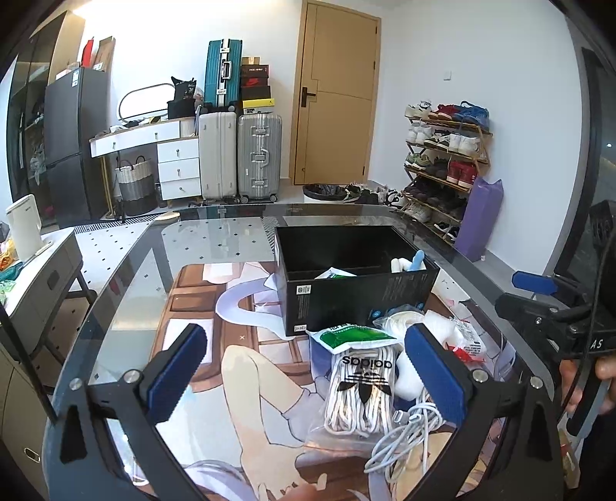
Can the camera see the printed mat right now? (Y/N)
Y
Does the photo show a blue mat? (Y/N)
N
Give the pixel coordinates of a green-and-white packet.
(352, 338)
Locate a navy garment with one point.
not found
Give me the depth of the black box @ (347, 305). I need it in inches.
9.2
